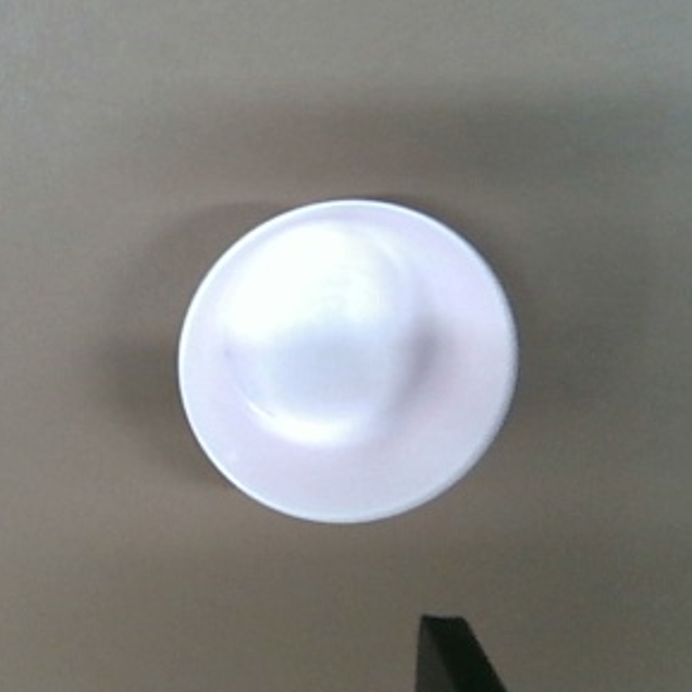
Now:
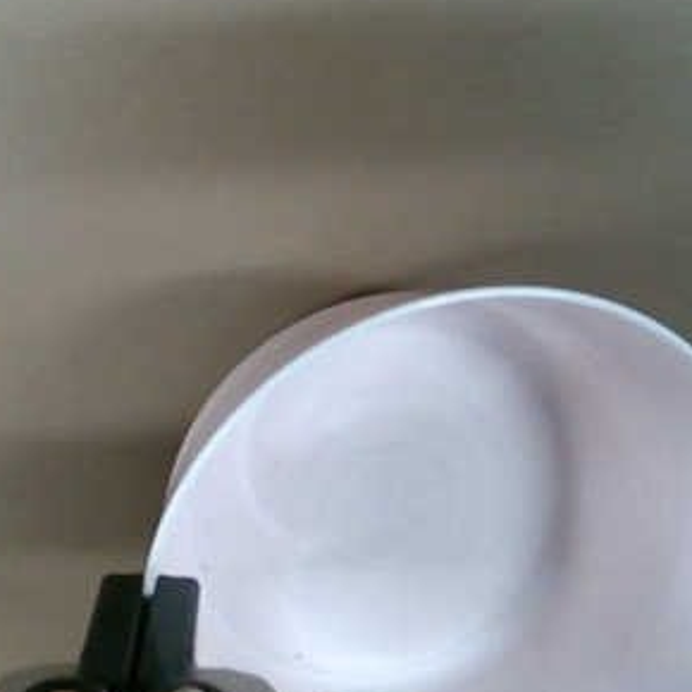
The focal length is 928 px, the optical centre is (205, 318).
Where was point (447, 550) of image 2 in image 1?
[386, 348]
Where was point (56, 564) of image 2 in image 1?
[164, 352]
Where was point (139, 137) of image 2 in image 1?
[228, 110]
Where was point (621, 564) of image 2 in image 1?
[477, 349]
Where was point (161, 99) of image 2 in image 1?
[241, 90]
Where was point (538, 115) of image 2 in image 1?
[442, 108]
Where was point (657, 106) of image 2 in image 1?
[506, 106]
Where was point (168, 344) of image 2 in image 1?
[236, 225]
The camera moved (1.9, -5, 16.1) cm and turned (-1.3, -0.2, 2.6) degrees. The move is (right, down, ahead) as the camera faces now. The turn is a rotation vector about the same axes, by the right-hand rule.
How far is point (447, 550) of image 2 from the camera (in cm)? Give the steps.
Same point in image 1: (386, 348)
Lens distortion: small
With the camera's turn undone = (386, 348) rotated by (1.3, 0.2, -2.6) degrees = (390, 319)
Parallax in y = 319 − 550 = -231 px
Pixels from centre = 319 − 318 = 1 px
Depth = (focal length × move down − pixels from centre × move ahead) / parallax = (928 × (-5) − 1 × 16.1) / (-231) = (-4640 − 16.1) / (-231) = -4656.1 / (-231) = 20.2 cm
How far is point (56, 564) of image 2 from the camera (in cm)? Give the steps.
Same point in image 1: (164, 352)
Lens distortion: small
With the camera's turn undone = (164, 352) rotated by (1.3, 0.2, -2.6) degrees = (168, 333)
Parallax in y = 333 − 564 = -231 px
Pixels from centre = 333 − 318 = 15 px
Depth = (focal length × move down − pixels from centre × move ahead) / parallax = (928 × (-5) − 15 × 16.1) / (-231) = (-4640 − 241.5) / (-231) = -4881.5 / (-231) = 21.1 cm
